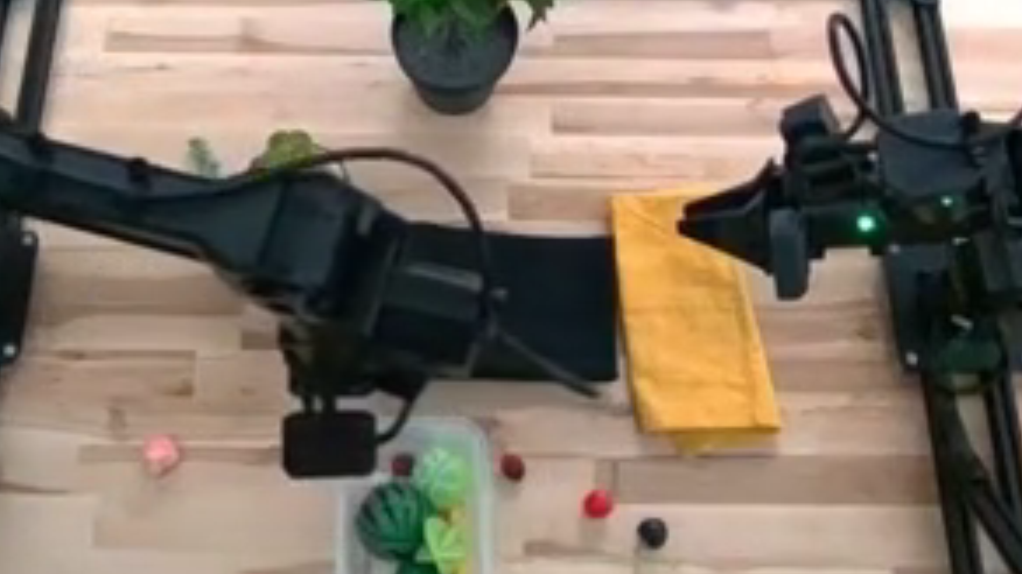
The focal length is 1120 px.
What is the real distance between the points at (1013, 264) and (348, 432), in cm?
55.2
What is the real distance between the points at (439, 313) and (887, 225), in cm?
34.3
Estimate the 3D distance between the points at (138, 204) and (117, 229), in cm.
2.7
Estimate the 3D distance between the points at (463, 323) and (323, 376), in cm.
14.6
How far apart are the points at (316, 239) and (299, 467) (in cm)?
19.8
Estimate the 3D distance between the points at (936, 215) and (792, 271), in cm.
9.9
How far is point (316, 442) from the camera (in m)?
0.717
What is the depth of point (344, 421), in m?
0.724
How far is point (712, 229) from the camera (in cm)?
82.8
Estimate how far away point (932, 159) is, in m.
0.702
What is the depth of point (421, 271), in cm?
64.6
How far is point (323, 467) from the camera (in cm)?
71.4
